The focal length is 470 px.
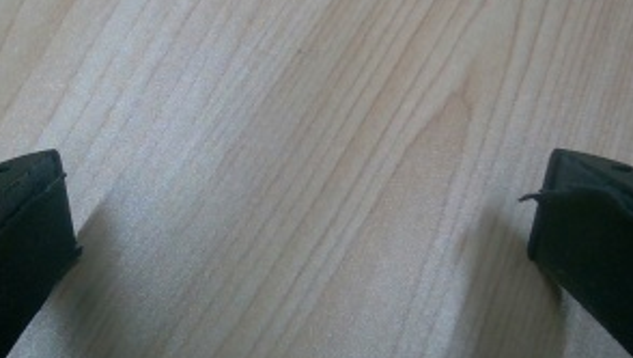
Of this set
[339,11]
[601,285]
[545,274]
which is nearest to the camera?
[601,285]

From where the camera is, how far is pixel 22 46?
108 millimetres

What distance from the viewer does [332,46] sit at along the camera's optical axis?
0.12m

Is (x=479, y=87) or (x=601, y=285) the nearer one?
(x=601, y=285)

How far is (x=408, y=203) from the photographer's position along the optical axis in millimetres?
102

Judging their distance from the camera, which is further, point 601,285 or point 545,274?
point 545,274

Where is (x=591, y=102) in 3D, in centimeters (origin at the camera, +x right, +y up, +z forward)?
(6.4, 1.8, 11.7)

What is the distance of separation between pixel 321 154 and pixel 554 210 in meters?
0.05

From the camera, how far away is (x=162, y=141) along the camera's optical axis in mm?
102

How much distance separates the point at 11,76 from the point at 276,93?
0.209ft

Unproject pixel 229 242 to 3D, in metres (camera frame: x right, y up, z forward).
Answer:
(-0.018, -0.013, 0.095)

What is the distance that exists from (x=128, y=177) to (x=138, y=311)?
29 mm

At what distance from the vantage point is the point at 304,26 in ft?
0.39

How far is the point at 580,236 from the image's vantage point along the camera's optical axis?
0.08 meters

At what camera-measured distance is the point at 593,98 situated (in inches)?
4.62

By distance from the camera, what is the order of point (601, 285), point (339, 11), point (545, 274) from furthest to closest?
point (339, 11) > point (545, 274) > point (601, 285)

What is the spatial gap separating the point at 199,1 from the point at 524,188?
9.0 cm

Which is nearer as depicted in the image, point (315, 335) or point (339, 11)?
point (315, 335)

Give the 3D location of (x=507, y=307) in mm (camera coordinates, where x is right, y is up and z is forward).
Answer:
(37, -25, 97)

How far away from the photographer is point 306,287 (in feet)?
0.31

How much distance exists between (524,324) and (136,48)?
0.10 meters

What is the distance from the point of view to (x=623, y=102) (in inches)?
4.63
